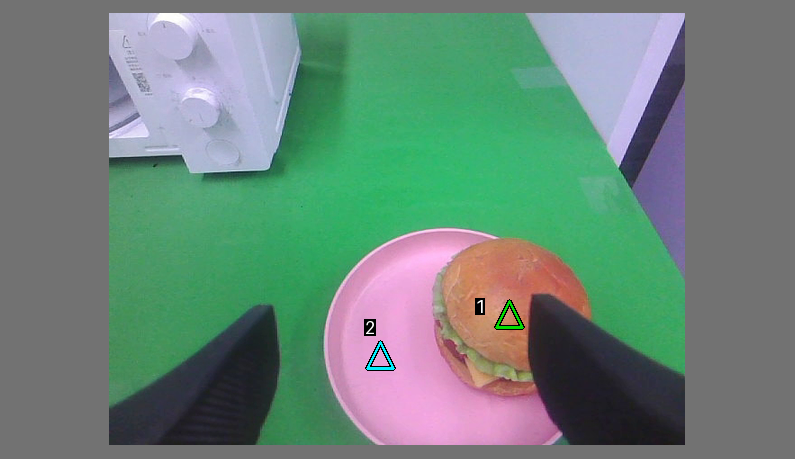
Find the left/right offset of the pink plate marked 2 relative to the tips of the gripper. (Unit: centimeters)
left by 1.1 centimetres
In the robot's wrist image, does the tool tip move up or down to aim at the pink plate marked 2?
down
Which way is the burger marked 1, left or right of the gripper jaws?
right
